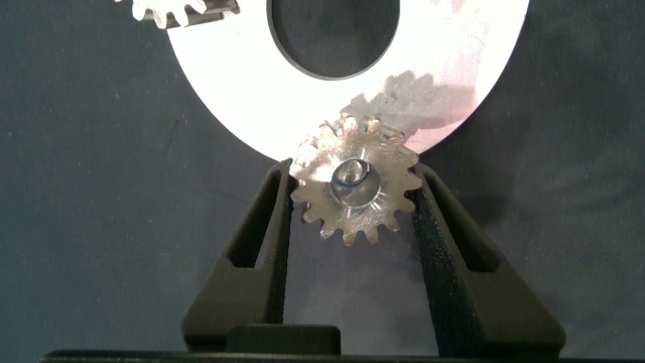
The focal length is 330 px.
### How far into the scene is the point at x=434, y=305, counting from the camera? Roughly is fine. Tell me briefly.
Measured from the camera, the point at x=434, y=305 is 0.09 meters away.

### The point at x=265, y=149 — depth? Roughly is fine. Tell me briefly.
The depth of the point at x=265, y=149 is 0.15 meters.

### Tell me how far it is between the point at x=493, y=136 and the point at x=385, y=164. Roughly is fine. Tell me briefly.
From the point at x=493, y=136 to the point at x=385, y=164 it is 0.07 meters.

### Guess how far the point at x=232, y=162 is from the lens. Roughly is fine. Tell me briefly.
The camera is separated from the point at x=232, y=162 by 0.17 meters.

